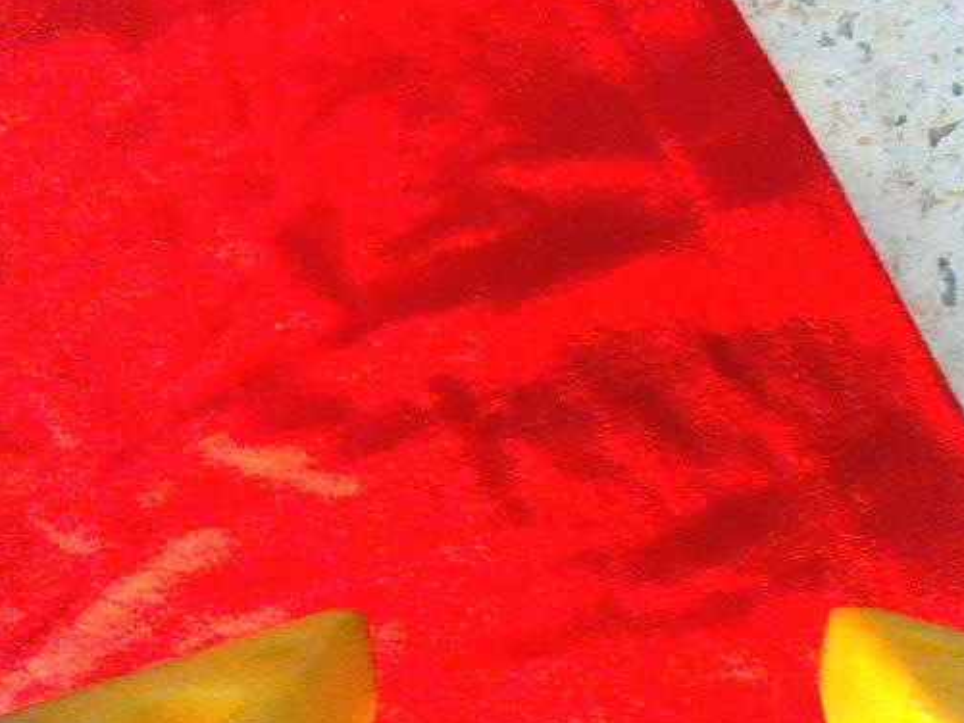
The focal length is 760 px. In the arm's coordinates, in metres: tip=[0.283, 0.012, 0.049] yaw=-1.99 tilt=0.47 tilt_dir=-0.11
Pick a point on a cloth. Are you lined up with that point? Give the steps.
Cloth: at (431, 285)
Going straight down, the gripper lands at: (629, 565)
Gap right in the picture ~ -0.035 m
Gap up in the picture ~ 0.049 m
Picture right, in the arm's axes = (cos(yaw), sin(yaw)) = (cos(-1.99), sin(-1.99)) = (-0.407, -0.913)
Picture up, in the arm's axes = (-sin(yaw), cos(yaw)) = (0.913, -0.407)
Move = gap right * picture right + gap up * picture up = -0.035 * (-0.407, -0.913) + 0.049 * (0.913, -0.407) = (0.059, 0.012) m
Goal = tip + move = (0.283, 0.012) + (0.059, 0.012) = (0.342, 0.024) m
Length of the move = sqrt(0.059**2 + 0.012**2) = 0.060 m
Lined up (within 0.02 m)? 0.060 >= 0.02, so no
